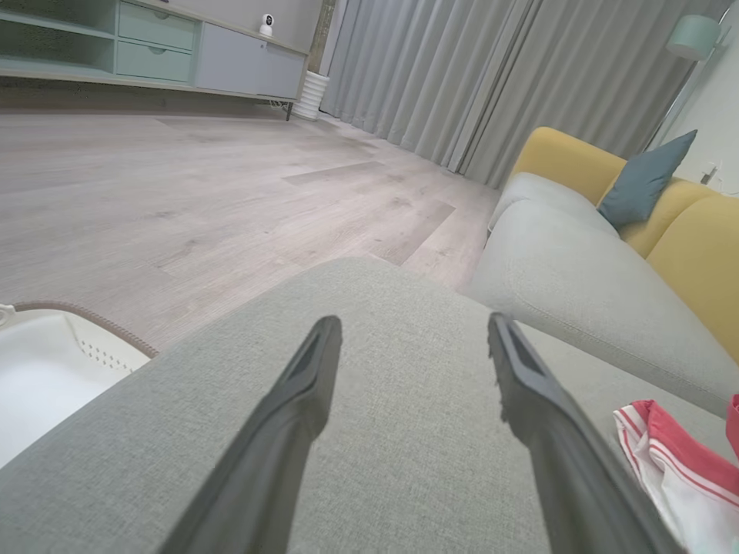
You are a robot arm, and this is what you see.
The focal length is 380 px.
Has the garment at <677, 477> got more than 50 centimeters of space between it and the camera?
Nope
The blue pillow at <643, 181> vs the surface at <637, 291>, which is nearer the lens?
The surface at <637, 291>
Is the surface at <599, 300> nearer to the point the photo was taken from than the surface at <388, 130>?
Yep
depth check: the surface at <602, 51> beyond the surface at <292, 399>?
Yep
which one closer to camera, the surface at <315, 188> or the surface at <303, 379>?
The surface at <303, 379>
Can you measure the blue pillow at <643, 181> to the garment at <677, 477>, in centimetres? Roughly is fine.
181 centimeters
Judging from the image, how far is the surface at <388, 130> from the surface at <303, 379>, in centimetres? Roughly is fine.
404 centimeters
